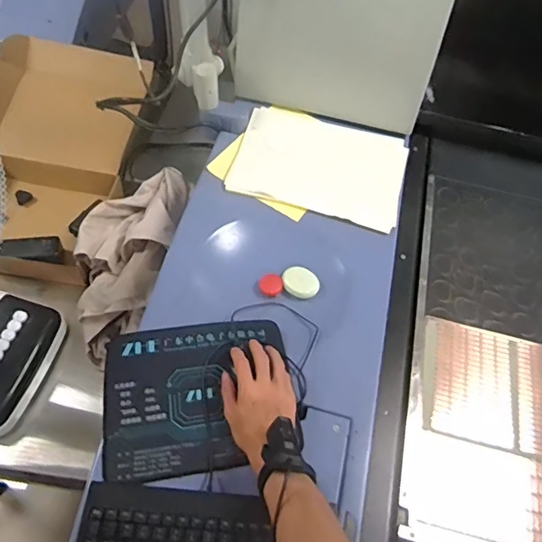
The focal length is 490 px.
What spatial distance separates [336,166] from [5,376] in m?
0.72

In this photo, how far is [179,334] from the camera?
723 mm

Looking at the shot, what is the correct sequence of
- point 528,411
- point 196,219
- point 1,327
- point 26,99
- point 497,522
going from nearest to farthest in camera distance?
1. point 497,522
2. point 528,411
3. point 196,219
4. point 1,327
5. point 26,99

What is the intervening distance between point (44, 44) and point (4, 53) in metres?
0.10

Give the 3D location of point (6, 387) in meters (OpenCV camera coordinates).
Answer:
(-0.476, 0.210, 0.884)

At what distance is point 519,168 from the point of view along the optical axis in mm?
953

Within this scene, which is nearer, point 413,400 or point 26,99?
point 413,400

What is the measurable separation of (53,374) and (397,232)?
704 millimetres

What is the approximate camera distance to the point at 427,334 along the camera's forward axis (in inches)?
29.79

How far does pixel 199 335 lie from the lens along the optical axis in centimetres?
72.4

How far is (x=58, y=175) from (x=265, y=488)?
0.89 m

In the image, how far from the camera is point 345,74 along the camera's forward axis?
0.94 meters

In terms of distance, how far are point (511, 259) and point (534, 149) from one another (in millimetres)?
253

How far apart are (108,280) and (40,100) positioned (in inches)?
22.09

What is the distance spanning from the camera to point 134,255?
0.96 meters

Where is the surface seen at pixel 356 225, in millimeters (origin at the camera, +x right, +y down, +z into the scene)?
(150, -80, 860)

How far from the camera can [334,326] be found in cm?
75.4

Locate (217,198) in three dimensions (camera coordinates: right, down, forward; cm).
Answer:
(-9.4, -12.8, 86.4)

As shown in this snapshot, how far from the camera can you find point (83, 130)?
49.29 inches

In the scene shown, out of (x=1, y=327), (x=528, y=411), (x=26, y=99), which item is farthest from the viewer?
(x=26, y=99)

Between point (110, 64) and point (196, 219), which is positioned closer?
point (196, 219)

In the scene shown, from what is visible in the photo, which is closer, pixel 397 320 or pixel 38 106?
pixel 397 320

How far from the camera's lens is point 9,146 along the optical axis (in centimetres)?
115.3
